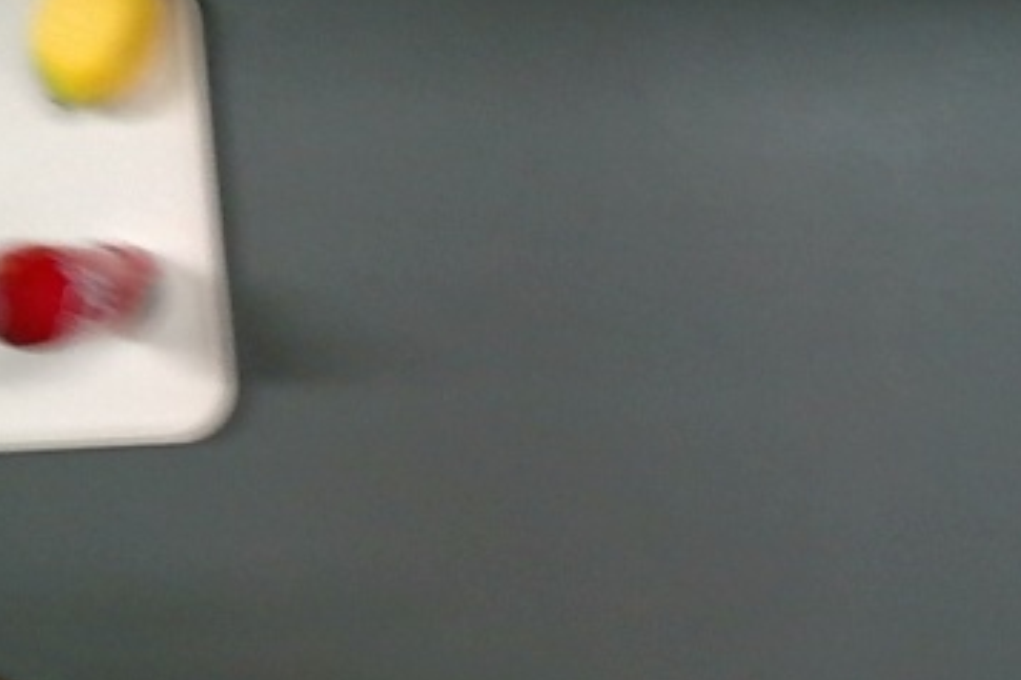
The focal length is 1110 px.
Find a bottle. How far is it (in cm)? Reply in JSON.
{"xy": [35, 295], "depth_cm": 50.2}
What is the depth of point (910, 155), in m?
0.646
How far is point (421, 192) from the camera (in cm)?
62.7
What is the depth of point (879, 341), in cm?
66.1
